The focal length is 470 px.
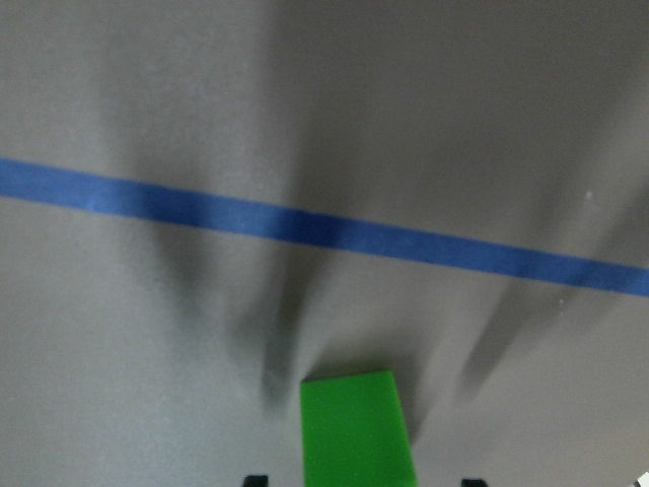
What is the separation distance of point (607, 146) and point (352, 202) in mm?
61

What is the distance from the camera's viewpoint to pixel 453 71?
96 millimetres

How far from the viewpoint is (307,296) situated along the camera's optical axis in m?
0.13

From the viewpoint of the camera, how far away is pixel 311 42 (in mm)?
90

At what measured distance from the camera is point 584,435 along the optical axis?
19.5cm

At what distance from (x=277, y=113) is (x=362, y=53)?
0.83 inches

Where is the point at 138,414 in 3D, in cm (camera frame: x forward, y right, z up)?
(15.9, -6.4, -5.9)

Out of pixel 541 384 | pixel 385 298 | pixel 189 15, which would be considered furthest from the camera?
pixel 541 384

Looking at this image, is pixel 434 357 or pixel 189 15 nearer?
pixel 189 15

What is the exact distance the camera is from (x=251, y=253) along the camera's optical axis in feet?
0.40

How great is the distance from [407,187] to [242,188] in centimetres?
3.9

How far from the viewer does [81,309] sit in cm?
12.8

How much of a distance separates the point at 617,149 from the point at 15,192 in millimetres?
139

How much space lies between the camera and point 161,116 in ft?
0.32

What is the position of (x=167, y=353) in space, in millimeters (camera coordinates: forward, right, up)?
(142, -48, -34)

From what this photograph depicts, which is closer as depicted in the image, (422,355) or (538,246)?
(538,246)

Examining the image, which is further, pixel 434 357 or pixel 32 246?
pixel 434 357

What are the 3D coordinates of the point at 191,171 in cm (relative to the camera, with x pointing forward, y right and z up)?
(10.5, -3.0, 1.6)

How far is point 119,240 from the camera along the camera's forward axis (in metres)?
0.12

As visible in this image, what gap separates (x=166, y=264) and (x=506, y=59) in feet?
0.30

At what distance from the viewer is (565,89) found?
0.10 meters

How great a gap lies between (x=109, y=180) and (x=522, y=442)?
0.18 m

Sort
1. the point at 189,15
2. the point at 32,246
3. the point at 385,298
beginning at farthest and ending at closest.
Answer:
the point at 385,298, the point at 32,246, the point at 189,15
